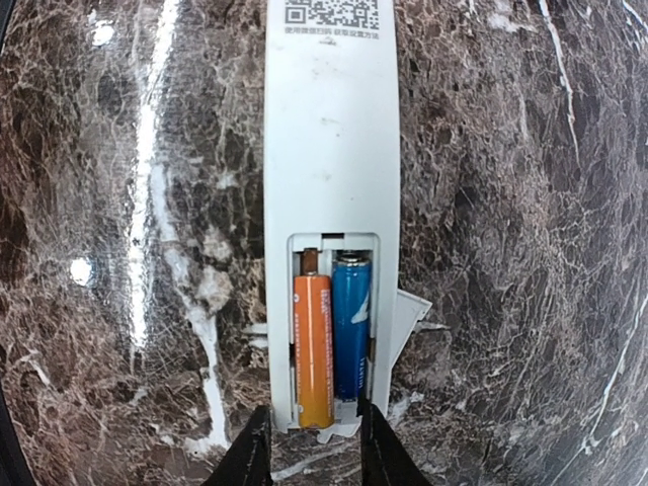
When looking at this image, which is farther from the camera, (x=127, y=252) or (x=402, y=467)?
(x=127, y=252)

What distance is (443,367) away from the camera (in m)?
0.124

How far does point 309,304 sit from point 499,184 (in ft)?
0.280

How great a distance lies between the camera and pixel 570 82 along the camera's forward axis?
11.6 cm

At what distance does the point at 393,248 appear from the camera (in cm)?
8.9

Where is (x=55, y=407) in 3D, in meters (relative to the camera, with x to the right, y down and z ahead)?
(-0.105, 0.066, 0.102)

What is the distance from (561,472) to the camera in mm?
160

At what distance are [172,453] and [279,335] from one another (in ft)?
0.259

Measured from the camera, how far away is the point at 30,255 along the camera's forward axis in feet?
0.306

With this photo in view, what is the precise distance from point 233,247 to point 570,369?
17.6 centimetres

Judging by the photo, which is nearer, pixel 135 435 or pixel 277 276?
pixel 277 276

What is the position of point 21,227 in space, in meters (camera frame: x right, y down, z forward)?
(-0.102, -0.006, 0.091)

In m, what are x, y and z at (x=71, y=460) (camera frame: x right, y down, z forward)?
(-0.107, 0.095, 0.106)

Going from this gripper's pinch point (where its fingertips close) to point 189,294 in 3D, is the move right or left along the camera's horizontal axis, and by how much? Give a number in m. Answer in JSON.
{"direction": "left", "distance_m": 0.040}

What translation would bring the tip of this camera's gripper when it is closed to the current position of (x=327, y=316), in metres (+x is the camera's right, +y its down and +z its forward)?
(0.003, -0.033, -0.005)

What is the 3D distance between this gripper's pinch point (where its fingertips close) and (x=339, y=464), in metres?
0.052

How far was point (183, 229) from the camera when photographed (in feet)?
0.333

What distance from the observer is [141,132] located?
95mm

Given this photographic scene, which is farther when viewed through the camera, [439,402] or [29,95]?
[439,402]

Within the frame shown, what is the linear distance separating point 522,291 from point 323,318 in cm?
9.2

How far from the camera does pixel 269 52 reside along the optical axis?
7.9 centimetres

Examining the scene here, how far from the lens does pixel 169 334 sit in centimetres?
10.6

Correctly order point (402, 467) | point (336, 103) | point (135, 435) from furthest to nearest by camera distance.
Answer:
point (135, 435), point (336, 103), point (402, 467)

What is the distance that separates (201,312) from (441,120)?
0.337ft

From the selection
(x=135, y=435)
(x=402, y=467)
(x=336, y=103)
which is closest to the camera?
(x=402, y=467)

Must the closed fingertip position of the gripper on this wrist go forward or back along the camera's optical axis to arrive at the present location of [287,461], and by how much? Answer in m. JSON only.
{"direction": "forward", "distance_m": 0.027}

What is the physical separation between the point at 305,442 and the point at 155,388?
0.199 ft
